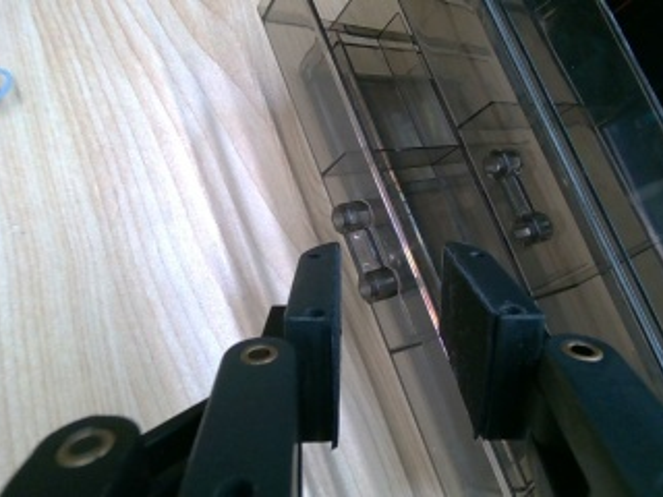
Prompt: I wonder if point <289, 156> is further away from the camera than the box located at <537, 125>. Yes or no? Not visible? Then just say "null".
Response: Yes

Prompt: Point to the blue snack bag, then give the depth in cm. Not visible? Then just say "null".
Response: null

